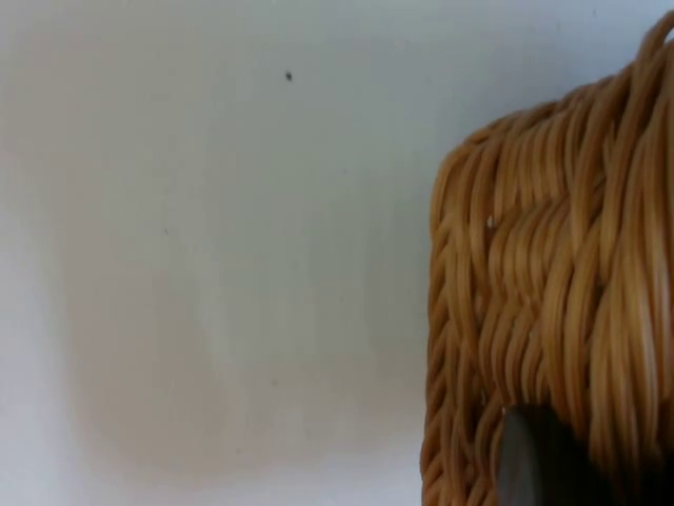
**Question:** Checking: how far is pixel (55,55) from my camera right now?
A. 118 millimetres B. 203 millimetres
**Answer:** B. 203 millimetres

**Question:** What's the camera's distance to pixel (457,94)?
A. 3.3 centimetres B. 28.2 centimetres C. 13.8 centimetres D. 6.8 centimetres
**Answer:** B. 28.2 centimetres

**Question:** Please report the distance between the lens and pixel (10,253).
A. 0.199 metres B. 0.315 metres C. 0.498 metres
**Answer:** A. 0.199 metres

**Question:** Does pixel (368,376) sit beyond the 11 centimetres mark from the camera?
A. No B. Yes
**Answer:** B. Yes

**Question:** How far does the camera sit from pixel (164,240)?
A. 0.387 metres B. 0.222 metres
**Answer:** B. 0.222 metres

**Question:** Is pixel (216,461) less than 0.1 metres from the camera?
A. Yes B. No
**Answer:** B. No

